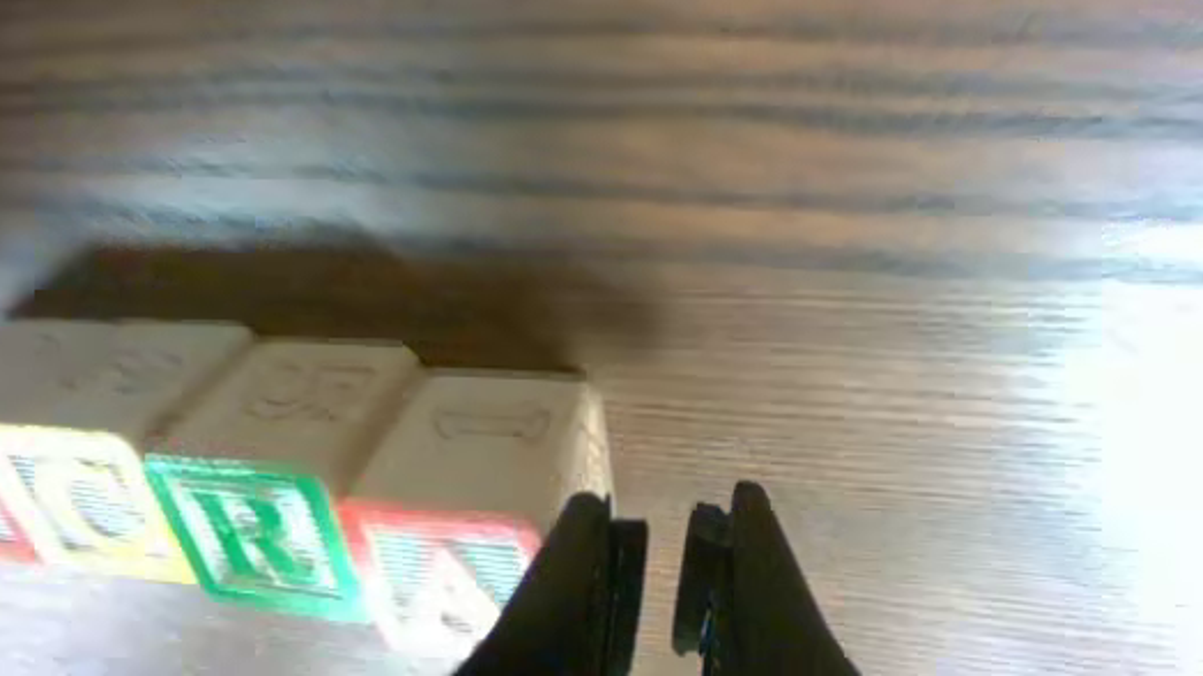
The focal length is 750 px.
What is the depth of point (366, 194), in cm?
11.3
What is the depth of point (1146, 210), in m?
0.090
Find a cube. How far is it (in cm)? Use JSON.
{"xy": [251, 467], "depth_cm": 10.4}
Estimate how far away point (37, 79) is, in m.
0.116
